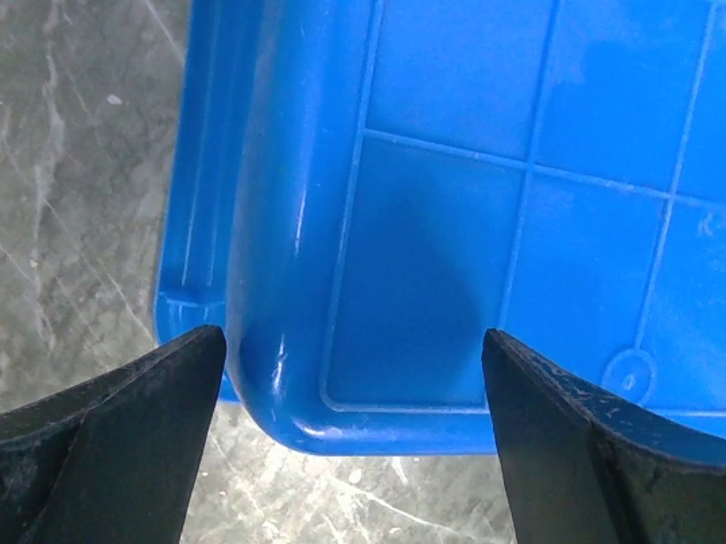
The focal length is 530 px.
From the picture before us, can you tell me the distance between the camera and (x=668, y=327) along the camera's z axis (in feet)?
0.58

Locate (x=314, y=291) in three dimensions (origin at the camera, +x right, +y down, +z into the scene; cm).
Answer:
(-1.2, 0.5, 13.3)

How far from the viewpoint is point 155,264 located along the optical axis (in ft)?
0.80

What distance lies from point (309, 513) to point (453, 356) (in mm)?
187

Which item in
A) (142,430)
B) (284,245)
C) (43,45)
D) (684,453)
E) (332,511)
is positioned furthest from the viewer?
(332,511)

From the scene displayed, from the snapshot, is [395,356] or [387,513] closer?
[395,356]

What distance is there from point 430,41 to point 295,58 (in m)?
0.04

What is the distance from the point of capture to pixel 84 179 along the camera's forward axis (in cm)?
23.0

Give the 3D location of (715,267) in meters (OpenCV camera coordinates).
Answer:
(0.123, -0.002, 0.179)

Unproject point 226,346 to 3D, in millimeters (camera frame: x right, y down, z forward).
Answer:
(-38, 21, 149)

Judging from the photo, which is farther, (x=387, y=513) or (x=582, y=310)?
(x=387, y=513)

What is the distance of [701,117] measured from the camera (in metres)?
0.17

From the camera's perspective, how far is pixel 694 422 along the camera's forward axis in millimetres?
188

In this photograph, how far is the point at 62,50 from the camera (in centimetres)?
21.9

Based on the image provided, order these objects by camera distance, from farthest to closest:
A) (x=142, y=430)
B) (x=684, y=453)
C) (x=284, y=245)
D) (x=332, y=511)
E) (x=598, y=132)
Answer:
(x=332, y=511)
(x=598, y=132)
(x=284, y=245)
(x=142, y=430)
(x=684, y=453)

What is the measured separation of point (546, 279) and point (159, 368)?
0.11 m

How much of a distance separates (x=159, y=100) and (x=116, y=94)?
0.69 inches

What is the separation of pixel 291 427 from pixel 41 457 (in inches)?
2.80

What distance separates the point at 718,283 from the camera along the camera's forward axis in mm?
181

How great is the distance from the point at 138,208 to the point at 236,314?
0.12 m

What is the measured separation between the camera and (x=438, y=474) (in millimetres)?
312

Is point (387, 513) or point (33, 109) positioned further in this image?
point (387, 513)

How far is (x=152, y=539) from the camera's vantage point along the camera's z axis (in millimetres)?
107
